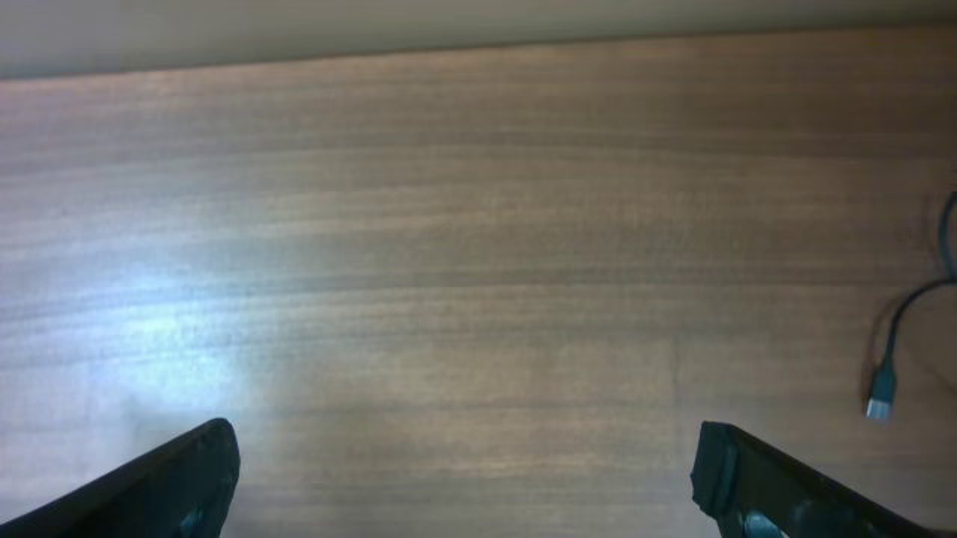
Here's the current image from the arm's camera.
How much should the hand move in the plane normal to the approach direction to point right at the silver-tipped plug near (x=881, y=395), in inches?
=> right: 12.6, down: 7.0
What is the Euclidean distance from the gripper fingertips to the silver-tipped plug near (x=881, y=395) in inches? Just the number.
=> 17.1
